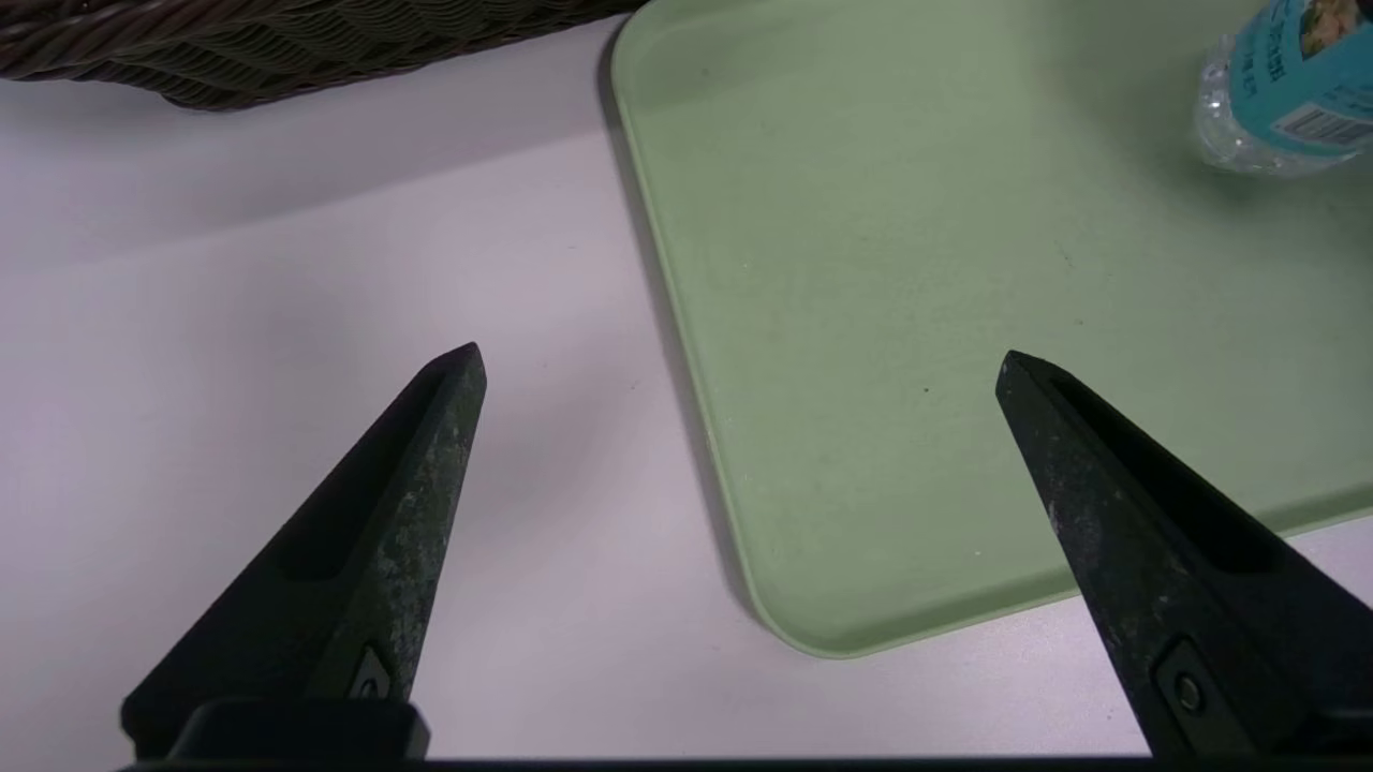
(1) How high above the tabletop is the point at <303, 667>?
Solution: approx. 20.4 cm
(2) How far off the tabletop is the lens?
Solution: approx. 27.0 cm
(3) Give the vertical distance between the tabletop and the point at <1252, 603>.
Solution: approx. 19.8 cm
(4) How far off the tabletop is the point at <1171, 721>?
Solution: approx. 18.7 cm
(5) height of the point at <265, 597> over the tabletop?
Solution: approx. 19.7 cm
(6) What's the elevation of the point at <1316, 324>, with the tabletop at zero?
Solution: approx. 0.0 cm
